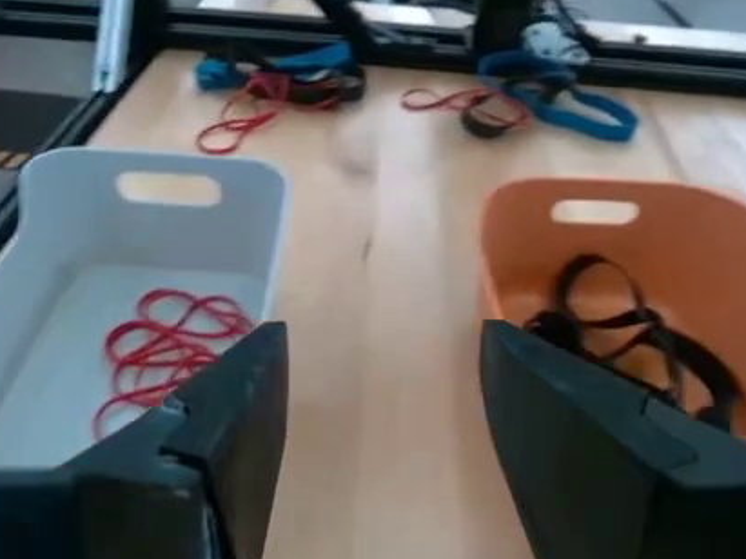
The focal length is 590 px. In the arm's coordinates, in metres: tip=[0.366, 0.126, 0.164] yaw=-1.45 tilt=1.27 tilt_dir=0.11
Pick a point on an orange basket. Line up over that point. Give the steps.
Orange basket: pixel (725, 278)
Spot straight below the gripper: below the picture
Error right in the picture ≈ 0.207 m
Error up in the picture ≈ 0.163 m
Picture right, in the arm's axes = (cos(yaw), sin(yaw)) = (cos(-1.45), sin(-1.45)) = (0.121, -0.993)
Picture up, in the arm's axes = (-sin(yaw), cos(yaw)) = (0.993, 0.121)
Move = error right × picture right + error up × picture up = 0.207 × (0.121, -0.993) + 0.163 × (0.993, 0.121) = (0.187, -0.186) m
Target = tip + move = (0.366, 0.126) + (0.187, -0.186) = (0.553, -0.060) m
Distance to move = √(0.187² + (-0.186)²) = 0.264 m
Lined up to begin with (within 0.02 m)? 0.264 ≥ 0.02, so no
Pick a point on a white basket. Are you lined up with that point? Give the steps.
White basket: pixel (2, 396)
Spot straight below the gripper: below the picture
Error right in the picture ≈ -0.160 m
Error up in the picture ≈ 0.107 m
Picture right, in the arm's axes = (cos(yaw), sin(yaw)) = (cos(-1.45), sin(-1.45)) = (0.121, -0.993)
Picture up, in the arm's axes = (-sin(yaw), cos(yaw)) = (0.993, 0.121)
Move = error right × picture right + error up × picture up = -0.160 × (0.121, -0.993) + 0.107 × (0.993, 0.121) = (0.087, 0.172) m
Target = tip + move = (0.366, 0.126) + (0.087, 0.172) = (0.453, 0.298) m
Distance to move = √(0.087² + 0.172²) = 0.193 m
Lined up (within 0.02 m)? 0.193 ≥ 0.02, so no
